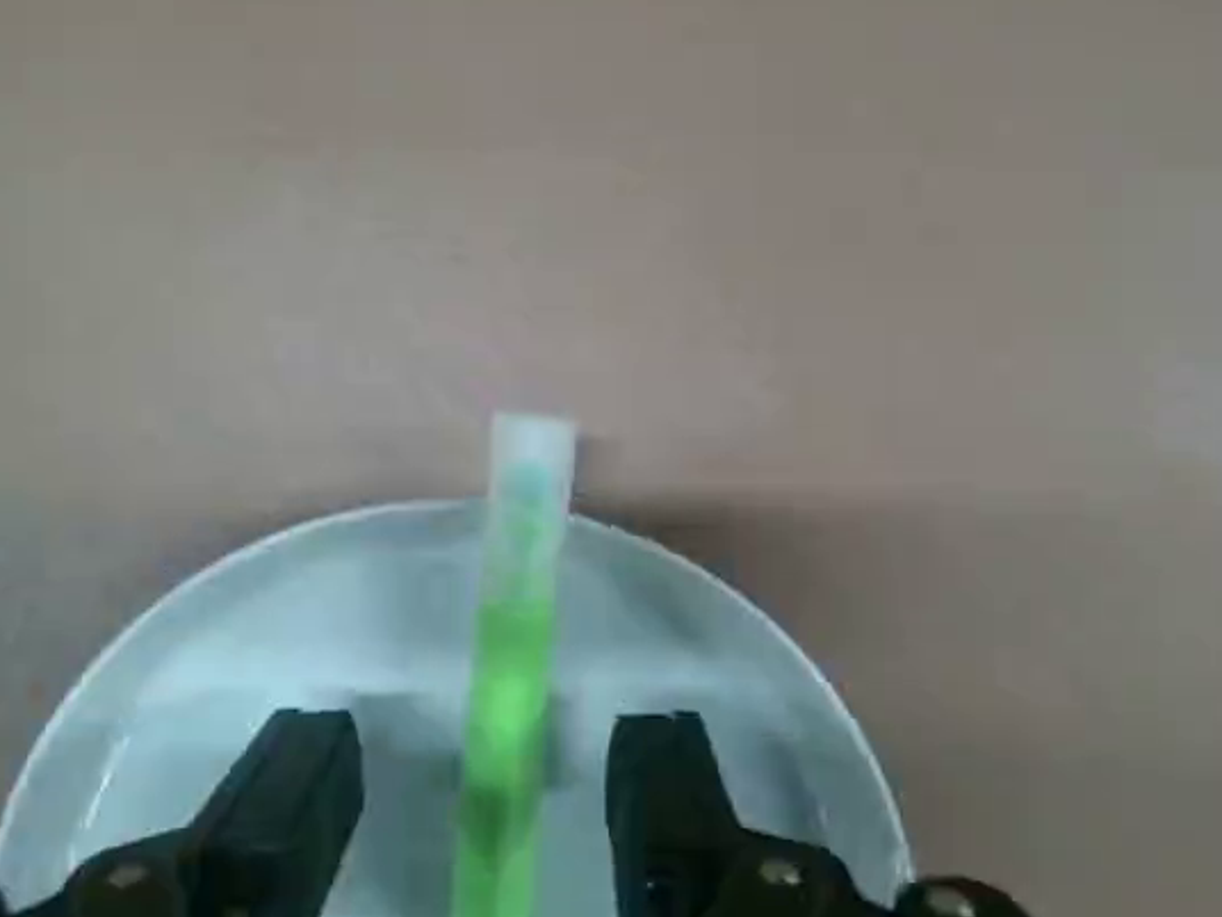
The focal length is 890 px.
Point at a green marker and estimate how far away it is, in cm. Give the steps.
Location: (530, 480)
Edges: (471, 694), (546, 701)
Apparent size = √((546 − 471)² + (701 − 694)²) = 75 px
Physical size ≈ 1.5 cm
Depth = focal length × physical size ÷ apparent size = 890 × 1.5 ÷ 75 = 17.8 cm
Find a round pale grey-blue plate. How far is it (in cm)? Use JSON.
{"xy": [343, 612], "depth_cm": 18.7}
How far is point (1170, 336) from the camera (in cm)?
20.0
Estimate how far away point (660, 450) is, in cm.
19.6
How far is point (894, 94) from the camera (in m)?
0.197
